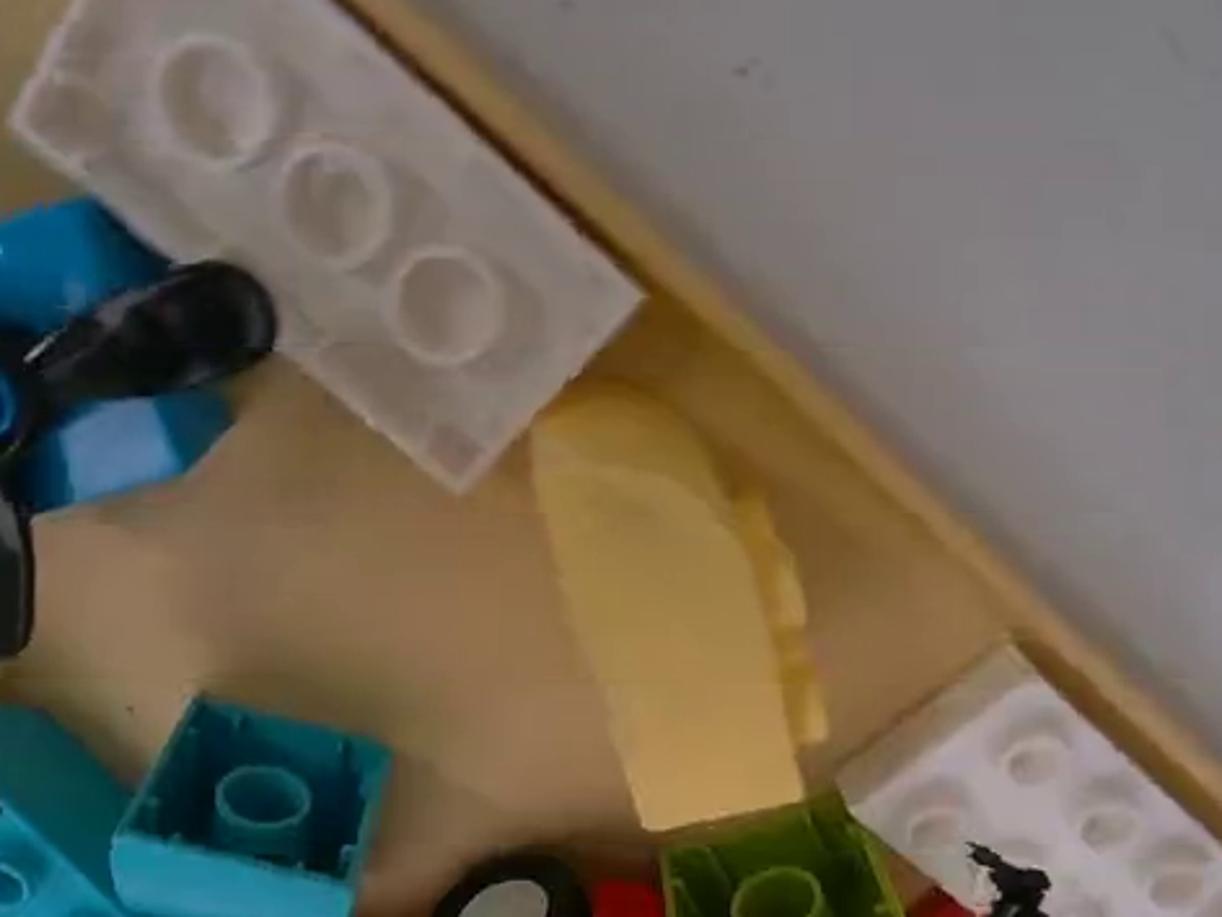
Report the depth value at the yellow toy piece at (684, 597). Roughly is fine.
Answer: 4 in
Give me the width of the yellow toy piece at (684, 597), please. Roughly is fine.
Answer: 1 in
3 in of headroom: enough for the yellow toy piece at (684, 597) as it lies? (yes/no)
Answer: yes
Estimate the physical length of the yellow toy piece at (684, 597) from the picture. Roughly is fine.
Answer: 2 in
